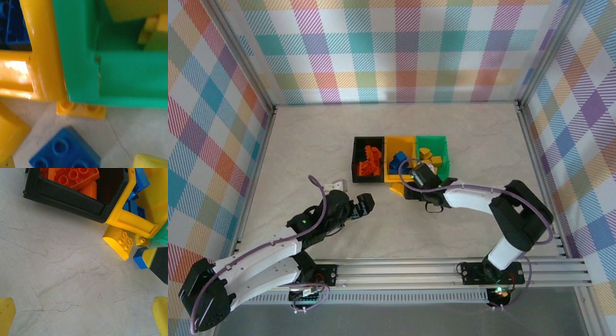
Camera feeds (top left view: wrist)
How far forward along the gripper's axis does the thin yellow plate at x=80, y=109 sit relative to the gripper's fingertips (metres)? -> 0.022 metres
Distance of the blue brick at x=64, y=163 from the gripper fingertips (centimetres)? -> 0.5 centimetres
